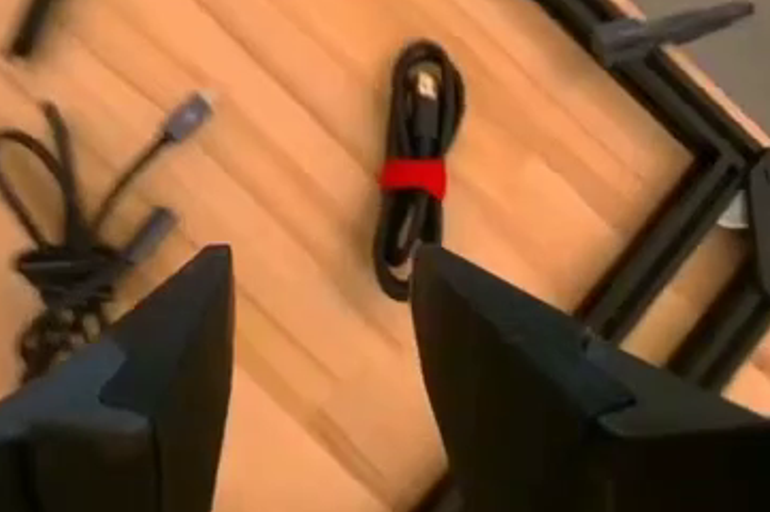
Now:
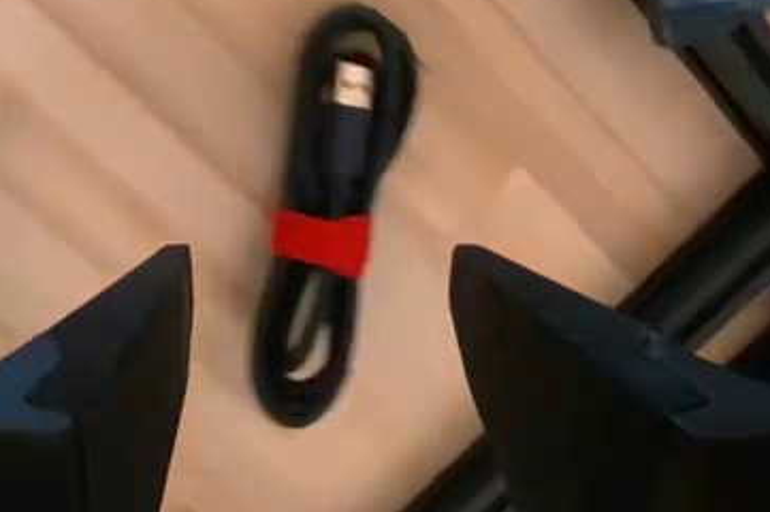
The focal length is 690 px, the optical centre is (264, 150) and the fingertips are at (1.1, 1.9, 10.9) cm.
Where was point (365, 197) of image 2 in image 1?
[440, 153]
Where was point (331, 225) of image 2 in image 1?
[423, 163]
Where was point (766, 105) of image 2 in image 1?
[681, 108]
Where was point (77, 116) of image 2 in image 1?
[261, 110]
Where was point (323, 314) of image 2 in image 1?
[417, 232]
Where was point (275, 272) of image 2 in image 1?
[385, 203]
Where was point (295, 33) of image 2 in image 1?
[388, 64]
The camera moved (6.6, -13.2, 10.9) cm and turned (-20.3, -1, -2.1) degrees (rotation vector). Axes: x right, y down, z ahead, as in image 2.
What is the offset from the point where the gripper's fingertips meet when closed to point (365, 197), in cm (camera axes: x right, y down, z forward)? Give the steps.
In image 1: (440, 153)
Lens distortion: small
Without the rotation = (440, 153) rotated by (20.3, 1, 2.1) degrees = (469, -95)
Disparity in y = -95 - 197 = -292 px
Pixels from centre = -95 - 150 = -245 px
Depth = (focal length * move down - pixels from centre * move ahead) / disparity = (690 * (-13.2) - (-245) * 10.9) / (-292) = (-9108 - (-2670.5)) / (-292) = -6437.5 / (-292) = 22.0 cm
Right of the camera = (x - centre x) * depth / focal length = (365 - 264) * 22.0 / 690 = 3.2 cm
Down from the camera = (y - centre y) * depth / focal length = (197 - 150) * 22.0 / 690 = 1.5 cm
From the fingertips = (right, down, depth) - fingertips = (3.2, 1.5, 22.0) - (1.1, 1.9, 10.9) = (2.1, -0.4, 11.1) cm
Between the fingers? no
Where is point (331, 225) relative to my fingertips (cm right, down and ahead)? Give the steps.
In image 1: (423, 163)
Lens distortion: small
Without the rotation = (423, 163) rotated by (20.3, 1, 2.1) degrees = (449, -84)
Disparity in y = -84 - 225 = -309 px
Pixels from centre = -84 - 150 = -234 px
Depth = (focal length * move down - pixels from centre * move ahead) / disparity = (690 * (-13.2) - (-234) * 10.9) / (-309) = (-9108 - (-2550.6)) / (-309) = -6557.4 / (-309) = 21.2 cm
Right of the camera = (x - centre x) * depth / focal length = (331 - 264) * 21.2 / 690 = 2.1 cm
Down from the camera = (y - centre y) * depth / focal length = (225 - 150) * 21.2 / 690 = 2.3 cm
From the fingertips = (right, down, depth) - fingertips = (2.1, 2.3, 21.2) - (1.1, 1.9, 10.9) = (1.0, 0.4, 10.3) cm
Between the fingers? no
